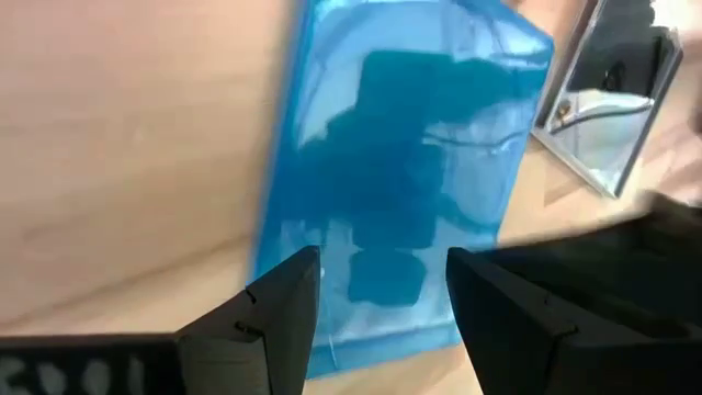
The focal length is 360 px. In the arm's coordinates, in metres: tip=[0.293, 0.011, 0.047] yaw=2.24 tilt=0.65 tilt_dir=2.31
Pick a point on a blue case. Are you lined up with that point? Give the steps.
Blue case: at (406, 175)
Where the gripper would land if it went straight down: (315, 223)
Offset right in the picture: about 0.045 m
Offset up in the picture: about 0.014 m
Picture right, in the arm's axes = (cos(yaw), sin(yaw)) = (cos(2.24), sin(2.24)) = (-0.620, 0.784)
Picture up, in the arm's axes = (-sin(yaw), cos(yaw)) = (-0.784, -0.620)
Move = offset right * picture right + offset up * picture up = 0.045 * (-0.620, 0.784) + 0.014 * (-0.784, -0.620) = (-0.039, 0.027) m
Goal = tip + move = (0.293, 0.011) + (-0.039, 0.027) = (0.254, 0.038) m
Distance to move = sqrt((-0.039)^2 + 0.027^2) = 0.047 m
Lined up (within 0.02 m)? 0.047 >= 0.02, so no
